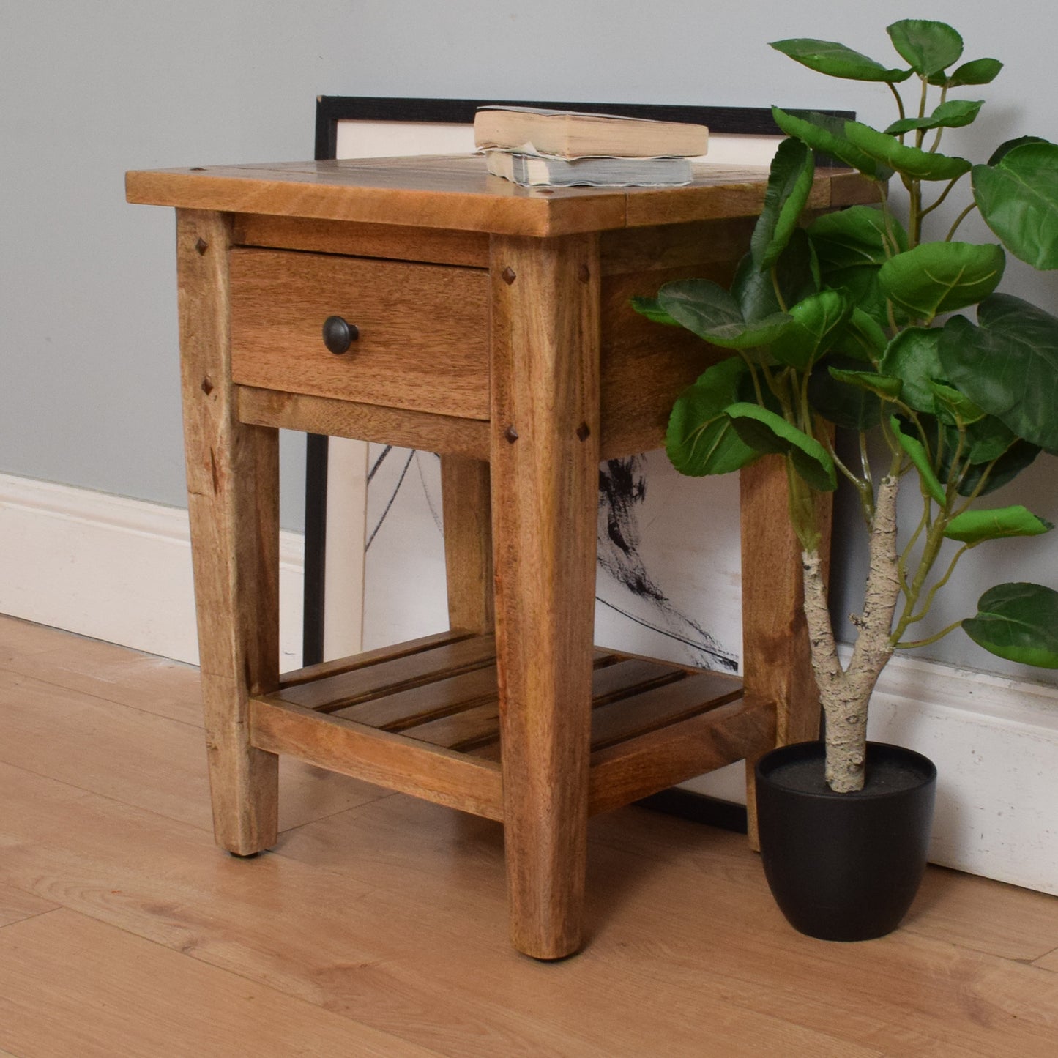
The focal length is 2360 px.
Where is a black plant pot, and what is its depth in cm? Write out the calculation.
Location: (843, 839)
Endpoints: (820, 742), (846, 939)
Apparent span = sqrt((846 - 820)^2 + (939 - 742)^2) = 199 px
Actual span: about 14.3 cm
Depth = focal length * actual span / apparent span = 2360 * 14.3 / 199 = 169.6 cm
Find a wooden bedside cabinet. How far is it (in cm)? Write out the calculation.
Location: (520, 487)
Endpoints: (375, 163), (578, 944)
Apparent span = sqrt((578 - 375)^2 + (944 - 163)^2) = 807 px
Actual span: about 58.0 cm
Depth = focal length * actual span / apparent span = 2360 * 58.0 / 807 = 169.6 cm
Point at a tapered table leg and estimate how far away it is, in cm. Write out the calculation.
Location: (543, 575)
Endpoints: (543, 241), (543, 955)
Apparent span = 955 - 241 = 714 px
Actual span: about 48.8 cm
Depth = focal length * actual span / apparent span = 2360 * 48.8 / 714 = 161.3 cm
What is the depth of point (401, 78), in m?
2.13
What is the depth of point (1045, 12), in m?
1.75
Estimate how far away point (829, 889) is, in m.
1.71
